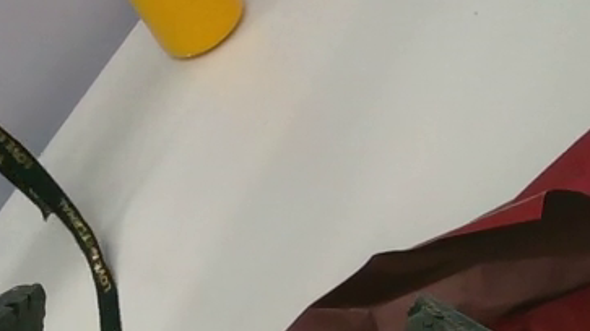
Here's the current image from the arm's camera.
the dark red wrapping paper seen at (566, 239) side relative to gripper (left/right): right
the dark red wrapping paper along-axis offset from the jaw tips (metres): 0.119
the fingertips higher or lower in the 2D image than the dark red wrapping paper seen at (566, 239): lower
